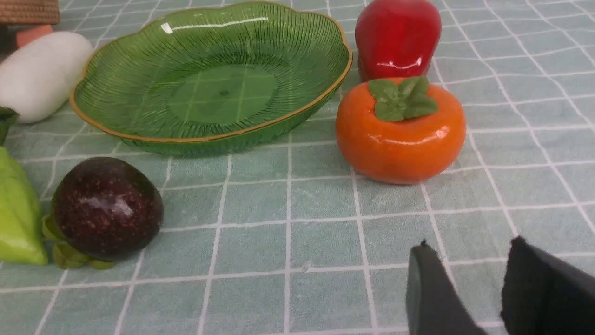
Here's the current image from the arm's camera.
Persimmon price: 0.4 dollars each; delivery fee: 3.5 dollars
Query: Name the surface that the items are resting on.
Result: A pale blue-green checked tablecloth
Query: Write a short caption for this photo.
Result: Toy produce around a green dish
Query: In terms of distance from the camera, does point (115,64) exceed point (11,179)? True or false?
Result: True.
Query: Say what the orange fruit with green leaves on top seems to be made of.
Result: It seems to be made of shiny, smooth plastic.
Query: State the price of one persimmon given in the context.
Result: 0.4 dollars
